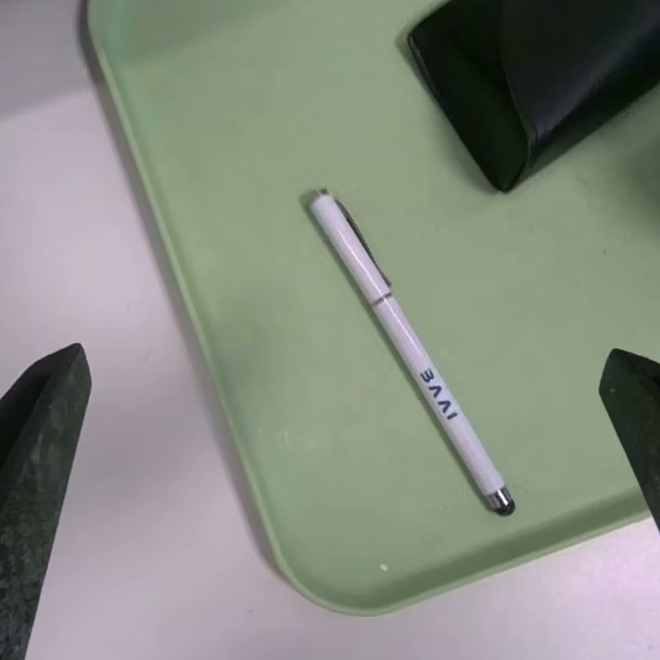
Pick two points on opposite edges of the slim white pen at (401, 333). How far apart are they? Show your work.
Real size ≈ 13.8 cm
Edges: (316, 193), (510, 514)
Size in pixels = sqrt((510 - 316)^2 + (514 - 193)^2) = 375 px
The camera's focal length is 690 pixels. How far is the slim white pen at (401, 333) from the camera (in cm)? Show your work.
Distance = focal length * real size / size in pixels = 690 * 13.8 / 375 = 25.4 cm
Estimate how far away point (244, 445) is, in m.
0.26
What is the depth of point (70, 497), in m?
0.26
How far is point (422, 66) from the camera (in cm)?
26.1
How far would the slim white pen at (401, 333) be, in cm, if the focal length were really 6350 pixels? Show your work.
Distance = focal length * real size / size in pixels = 6350 * 13.8 / 375 = 233.7 cm
